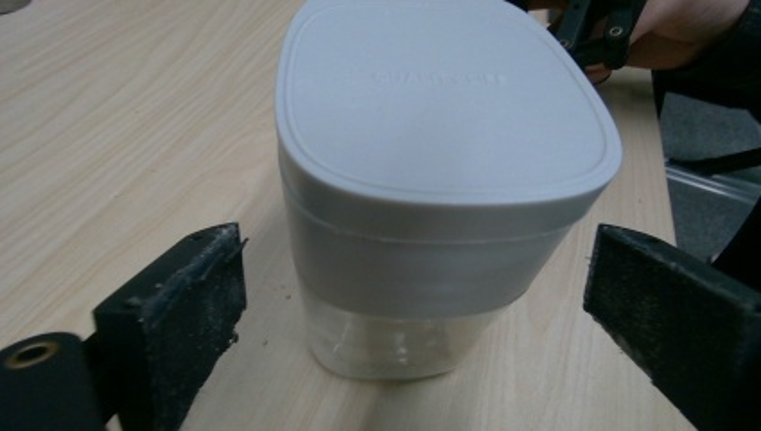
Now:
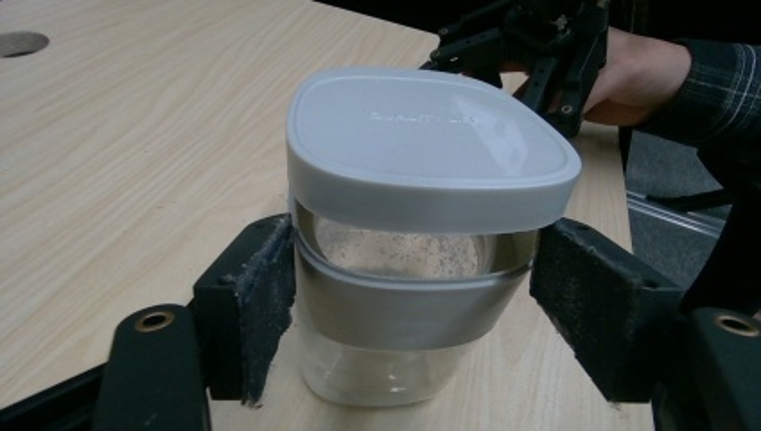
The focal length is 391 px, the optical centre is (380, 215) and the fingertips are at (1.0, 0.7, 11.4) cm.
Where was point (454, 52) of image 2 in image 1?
out of view
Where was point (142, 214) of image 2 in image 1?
[135, 178]
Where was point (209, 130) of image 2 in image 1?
[205, 87]
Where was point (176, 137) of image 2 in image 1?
[170, 96]
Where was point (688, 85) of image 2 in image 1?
[749, 15]
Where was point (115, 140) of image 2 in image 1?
[105, 101]
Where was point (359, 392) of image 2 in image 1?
[372, 364]
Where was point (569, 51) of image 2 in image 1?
out of view
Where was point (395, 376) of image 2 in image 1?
[411, 346]
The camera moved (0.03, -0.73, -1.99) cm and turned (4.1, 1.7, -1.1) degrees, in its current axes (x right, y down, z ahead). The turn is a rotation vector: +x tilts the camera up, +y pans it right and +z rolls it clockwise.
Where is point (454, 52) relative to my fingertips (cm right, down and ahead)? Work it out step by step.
In image 1: out of view, so can't triangulate
Estimated depth ≈ 26.5 cm
Right of the camera = (x - centre x) · depth / focal length = (454 - 380) · 26.5 / 391 = 5.0 cm
Down from the camera = (y - centre y) · depth / focal length = (52 - 215) · 26.5 / 391 = -11.0 cm
From the fingertips = (right, down, depth) - fingertips = (5.0, -11.0, 26.5) - (1.0, 0.7, 11.4) = (4.0, -11.7, 15.1) cm
Between the fingers? no
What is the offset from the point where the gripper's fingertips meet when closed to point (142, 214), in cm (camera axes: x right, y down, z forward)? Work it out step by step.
In image 1: (135, 178)
Lens distortion: small
Corrected for the turn = (135, 178) rotated by (-4.1, -1.7, 1.1) degrees = (120, 201)
Disparity in x = 120 - 142 = -22 px
Pixels from centre = 120 - 380 = -260 px
Depth = (focal length · move right - pixels from centre · move ahead) / disparity = (391 · 0.03 - (-260) · (-1.99)) / (-22) = (11.73 - 517.4) / (-22) = -505.67 / (-22) = 23.0 cm
Right of the camera = (x - centre x) · depth / focal length = (142 - 380) · 23.0 / 391 = -14.0 cm
Down from the camera = (y - centre y) · depth / focal length = (214 - 215) · 23.0 / 391 = -0.1 cm
From the fingertips = (right, down, depth) - fingertips = (-14.0, -0.1, 23.0) - (1.0, 0.7, 11.4) = (-15.0, -0.8, 11.6) cm
Between the fingers? no
